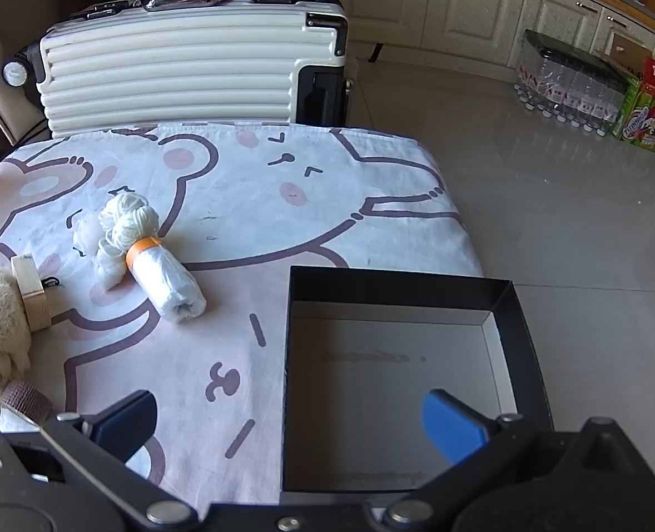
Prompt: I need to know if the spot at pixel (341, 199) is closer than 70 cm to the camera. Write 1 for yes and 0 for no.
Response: 1

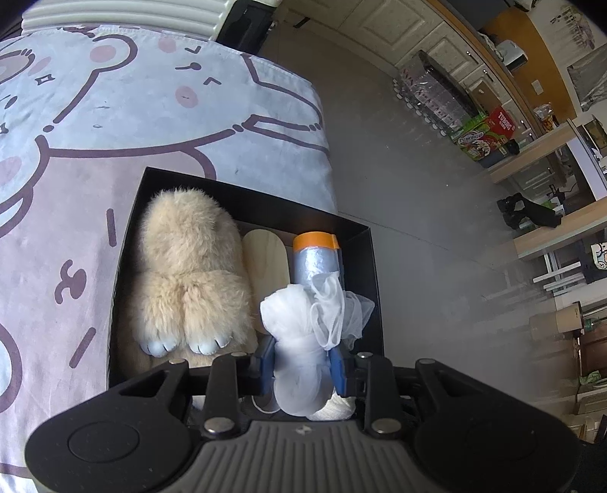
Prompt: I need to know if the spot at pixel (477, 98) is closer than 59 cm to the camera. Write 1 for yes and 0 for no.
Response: 0

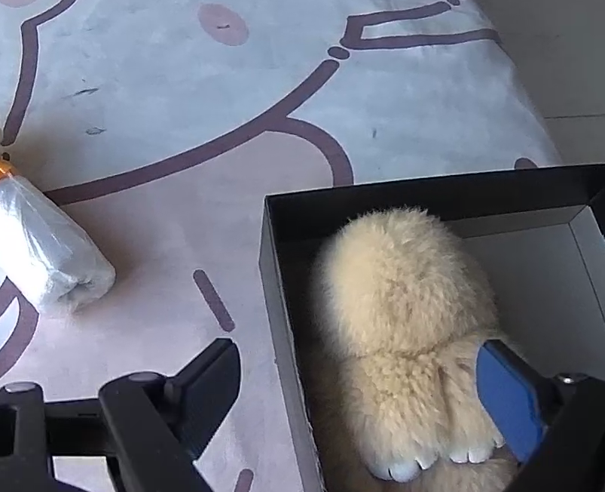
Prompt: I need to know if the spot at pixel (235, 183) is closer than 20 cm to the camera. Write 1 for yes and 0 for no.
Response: 0

